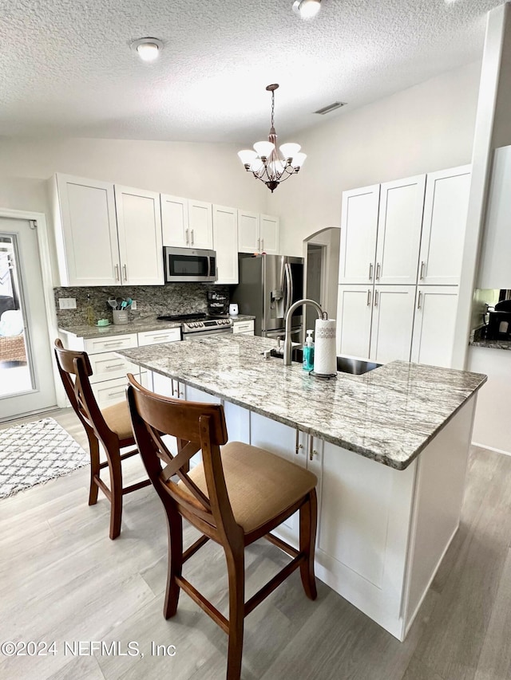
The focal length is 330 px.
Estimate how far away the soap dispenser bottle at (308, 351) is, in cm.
172.9
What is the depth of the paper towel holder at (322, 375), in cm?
160.7
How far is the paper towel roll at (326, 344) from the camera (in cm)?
158.7
